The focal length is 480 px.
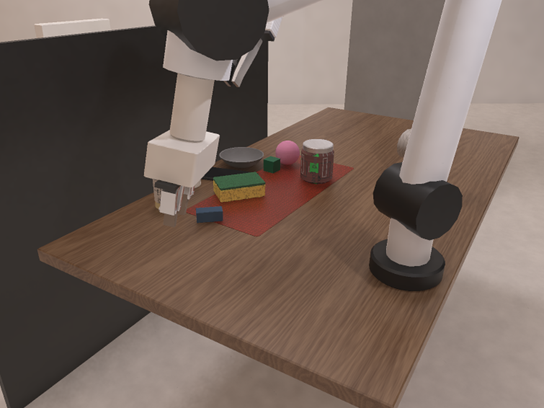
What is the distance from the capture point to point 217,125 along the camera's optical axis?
5.880ft

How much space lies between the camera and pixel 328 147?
1.17 metres

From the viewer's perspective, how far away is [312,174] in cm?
118.8

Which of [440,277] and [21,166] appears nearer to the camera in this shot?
[440,277]

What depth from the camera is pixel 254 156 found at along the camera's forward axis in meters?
1.35

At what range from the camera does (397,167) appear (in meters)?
0.80

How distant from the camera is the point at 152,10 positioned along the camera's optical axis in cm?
53.0

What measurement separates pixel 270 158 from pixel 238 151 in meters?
0.13

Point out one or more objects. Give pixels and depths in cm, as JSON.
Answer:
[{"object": "bowl", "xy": [241, 156], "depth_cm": 135.6}, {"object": "block", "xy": [272, 164], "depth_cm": 125.4}, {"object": "ball", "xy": [287, 152], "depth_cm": 127.9}]

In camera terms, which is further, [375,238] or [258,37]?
[375,238]

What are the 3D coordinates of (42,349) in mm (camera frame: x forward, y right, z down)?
(1337, -644, 409)

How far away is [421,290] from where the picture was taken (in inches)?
31.36

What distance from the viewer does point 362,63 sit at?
2.37 metres

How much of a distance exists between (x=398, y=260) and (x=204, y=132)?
42.9cm

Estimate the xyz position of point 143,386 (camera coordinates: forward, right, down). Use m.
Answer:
(1.404, -0.377, 0.537)

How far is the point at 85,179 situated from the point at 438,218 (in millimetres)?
972

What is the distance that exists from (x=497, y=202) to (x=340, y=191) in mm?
1756
